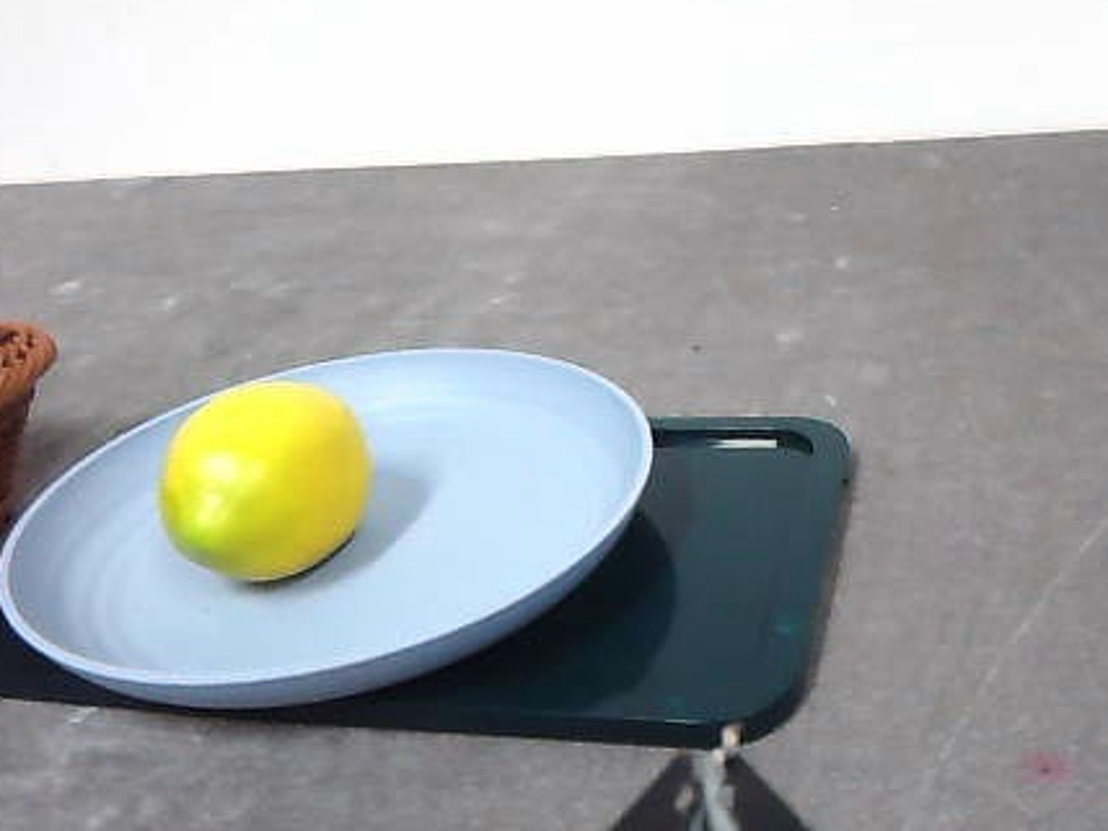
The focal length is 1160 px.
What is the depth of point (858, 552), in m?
0.36
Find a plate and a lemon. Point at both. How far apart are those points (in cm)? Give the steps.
Plate: at (506, 498), depth ≈ 38.9 cm
Lemon: at (262, 475), depth ≈ 33.5 cm
Offset across the image ≈ 6.0 cm
Depth offset = 38.9 - 33.5 = 5.4 cm
Distance = sqrt(offset across the image^2 + depth offset^2) = sqrt(6.0^2 + 5.4^2) = 8.1 cm
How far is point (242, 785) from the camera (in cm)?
30.7
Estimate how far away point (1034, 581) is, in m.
0.34
